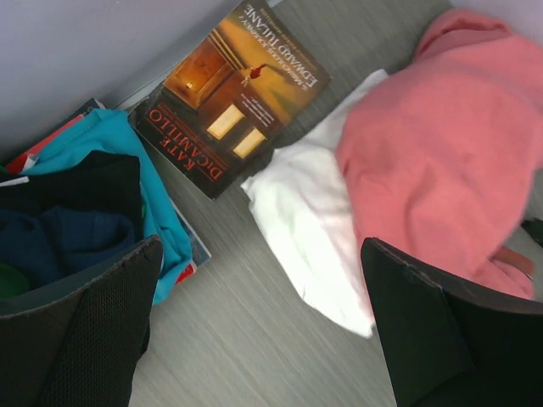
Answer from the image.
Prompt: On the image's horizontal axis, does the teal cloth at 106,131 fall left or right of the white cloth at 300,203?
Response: Left

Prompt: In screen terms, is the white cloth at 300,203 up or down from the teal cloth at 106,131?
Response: Down

